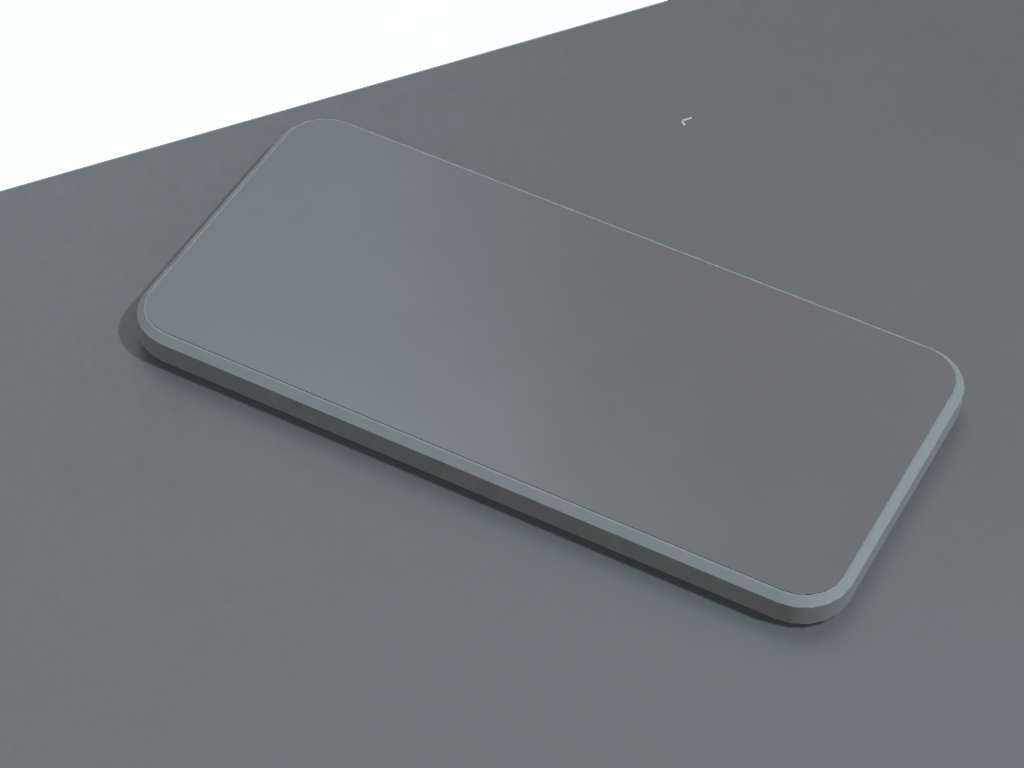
Distance, the spot at pixel <669, 351> to the phone at <559, 366> in metres? -> 0.023 m
If you stretched a string from the spot at pixel <956, 255> straight to the spot at pixel <616, 265>, how long would it be in metres? -> 0.077 m
Distance of the phone at <559, 366> from the lens in metres? -> 0.642 m
Work out how far the spot at pixel <873, 325> is from the spot at pixel <340, 115>. Measure in metres. -> 0.131 m
How much is the distance from the spot at pixel <119, 307> to the spot at pixel <190, 340> in metres? -> 0.025 m
Report the depth value at the spot at pixel <956, 255>. Measure in metres. -> 0.680 m
Depth to the spot at pixel <873, 325>, please. Measure in metres. -> 0.665 m
What's the depth to the spot at pixel <669, 351> in metres? -> 0.646 m
